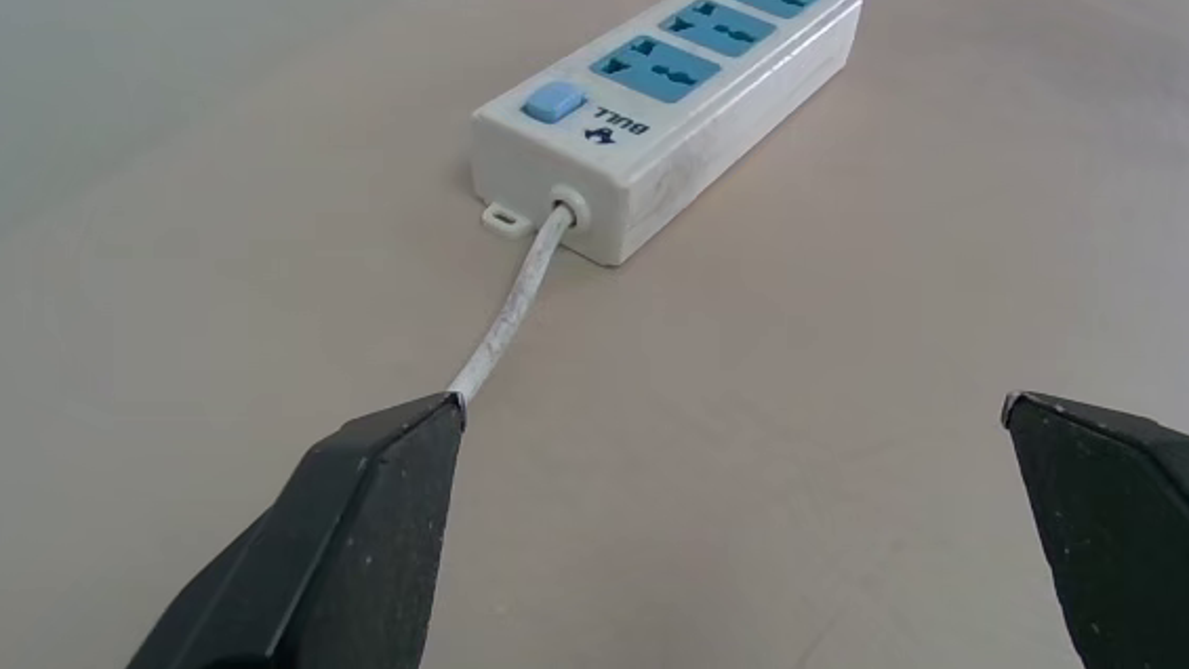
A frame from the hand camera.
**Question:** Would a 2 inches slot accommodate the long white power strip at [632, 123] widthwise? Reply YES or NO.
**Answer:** NO

